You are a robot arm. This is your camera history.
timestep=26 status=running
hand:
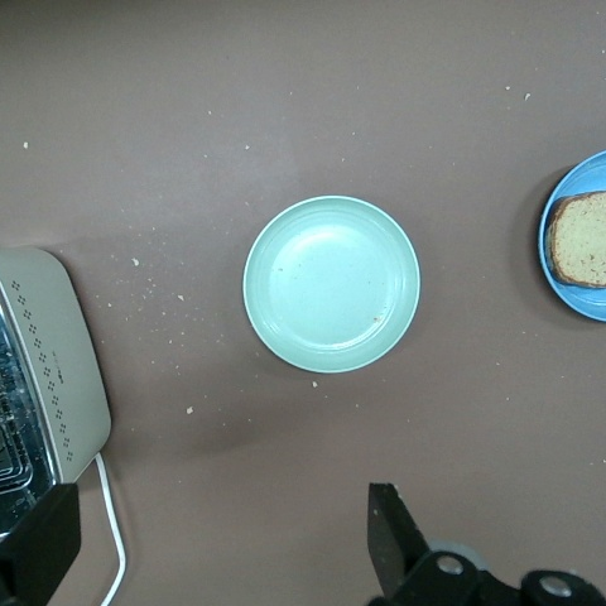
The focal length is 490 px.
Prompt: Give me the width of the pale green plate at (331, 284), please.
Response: about 200 mm

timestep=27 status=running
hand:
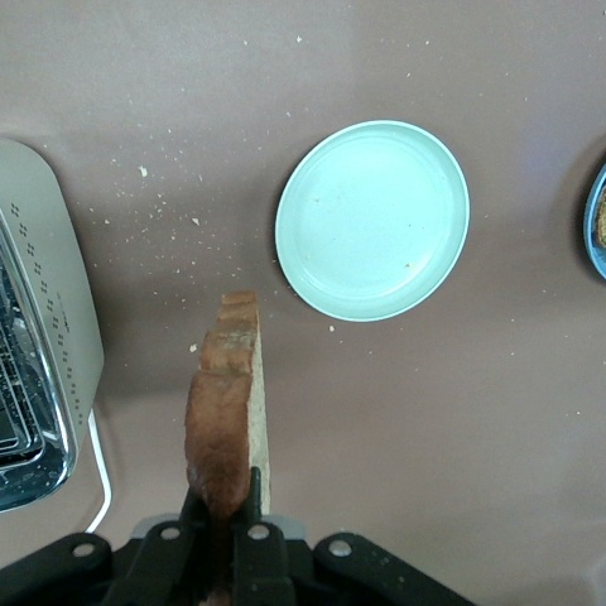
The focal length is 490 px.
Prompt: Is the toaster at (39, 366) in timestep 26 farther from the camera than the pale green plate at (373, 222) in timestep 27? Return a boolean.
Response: false

